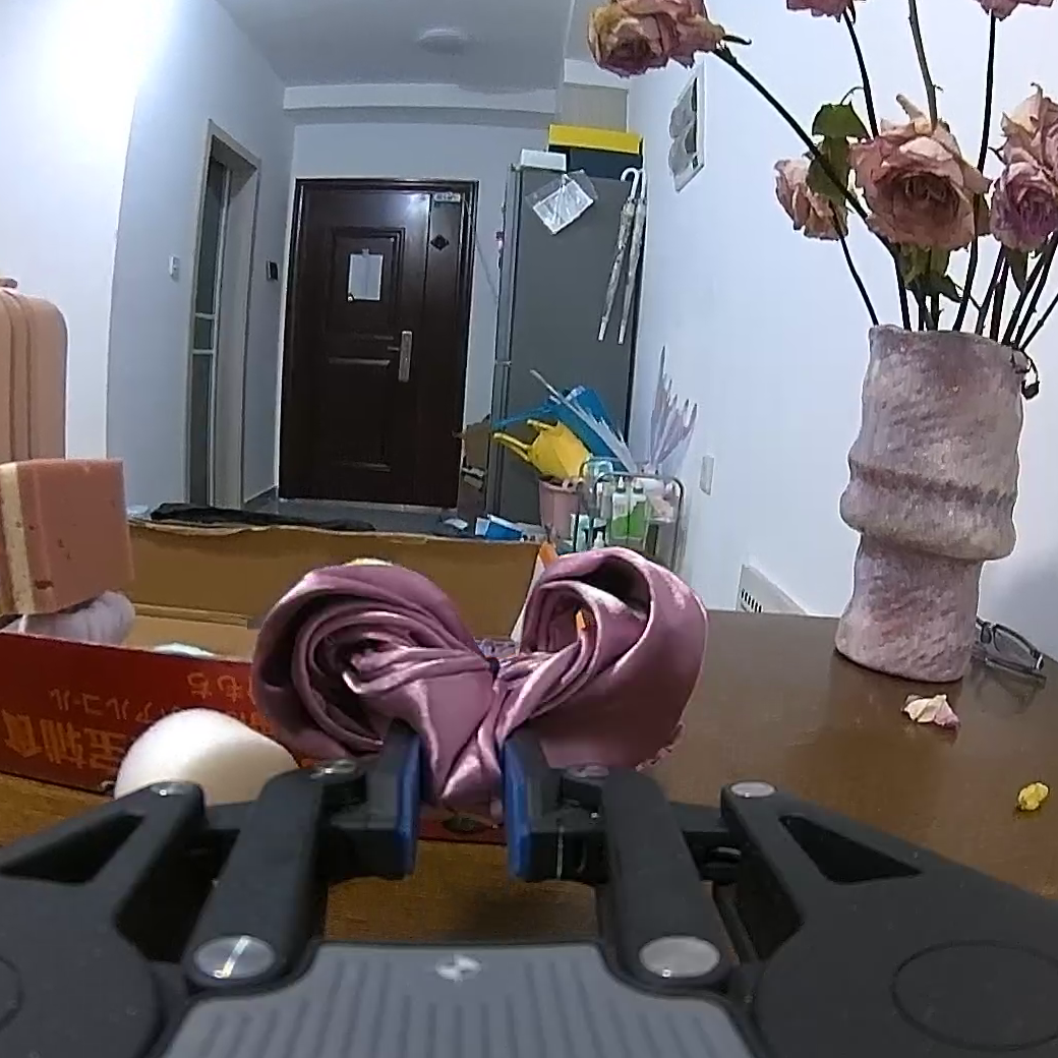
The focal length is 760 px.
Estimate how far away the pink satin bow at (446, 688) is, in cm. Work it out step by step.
Physical size ≈ 9.6 cm
Opposite edges: (255, 697), (699, 677)
Size in the image = √((699 − 255)² + (697 − 677)²) = 444 px
Depth = focal length × physical size / size in the image = 760 × 9.6 / 444 = 16.4 cm
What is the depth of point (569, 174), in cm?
281.6
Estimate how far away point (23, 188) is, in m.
2.423
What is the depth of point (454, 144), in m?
4.367
